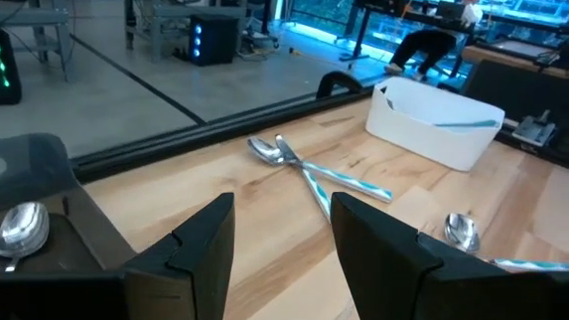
Horizontally, the spoon seen at (23,234) is offset from the gripper to the left.
Seen from the camera, the spoon seen at (23,234) lies at a depth of 10.3 in.
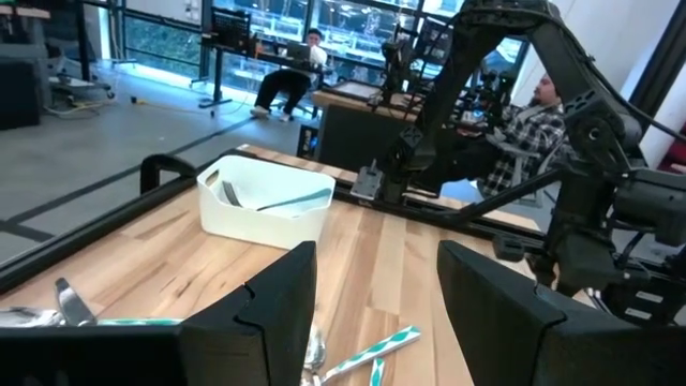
Horizontally, the teal-and-white patterned handle seen at (408,333) is offset from the gripper to the right.
Seen from the camera, the teal-and-white patterned handle seen at (408,333) lies at a depth of 15.9 in.
